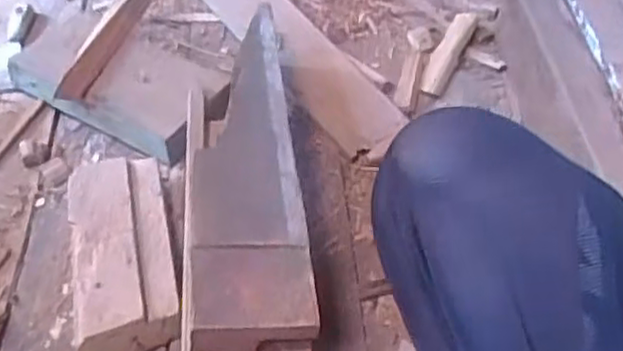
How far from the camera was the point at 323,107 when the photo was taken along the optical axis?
3.220 feet

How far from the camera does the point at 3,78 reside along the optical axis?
1.045 meters

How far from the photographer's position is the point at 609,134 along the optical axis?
0.818 m

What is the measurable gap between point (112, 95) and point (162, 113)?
0.078m

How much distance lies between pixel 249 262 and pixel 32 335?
0.276 metres

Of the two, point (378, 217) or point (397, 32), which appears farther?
point (397, 32)

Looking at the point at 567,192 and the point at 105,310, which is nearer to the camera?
the point at 567,192

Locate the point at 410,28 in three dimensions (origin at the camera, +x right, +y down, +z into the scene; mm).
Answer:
(160, -237, 1115)

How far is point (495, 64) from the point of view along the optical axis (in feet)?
3.477

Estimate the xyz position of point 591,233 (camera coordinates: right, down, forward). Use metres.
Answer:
(0.174, 0.036, 0.424)

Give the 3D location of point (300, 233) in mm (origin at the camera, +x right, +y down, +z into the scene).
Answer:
(-10, 57, 699)

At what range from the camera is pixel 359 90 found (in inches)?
39.85

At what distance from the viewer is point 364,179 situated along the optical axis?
91.4cm

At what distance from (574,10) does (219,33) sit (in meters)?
0.544

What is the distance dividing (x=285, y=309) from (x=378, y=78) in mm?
487

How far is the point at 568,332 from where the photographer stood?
0.404m

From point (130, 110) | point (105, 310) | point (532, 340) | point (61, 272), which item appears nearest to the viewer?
point (532, 340)

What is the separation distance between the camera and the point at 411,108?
3.264 ft

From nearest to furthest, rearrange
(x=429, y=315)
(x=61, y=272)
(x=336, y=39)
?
(x=429, y=315) → (x=61, y=272) → (x=336, y=39)

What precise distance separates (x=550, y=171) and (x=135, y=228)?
50.8cm

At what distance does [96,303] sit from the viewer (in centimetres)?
73.9

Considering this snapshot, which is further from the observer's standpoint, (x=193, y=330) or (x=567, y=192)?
(x=193, y=330)

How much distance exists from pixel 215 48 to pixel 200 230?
20.03 inches
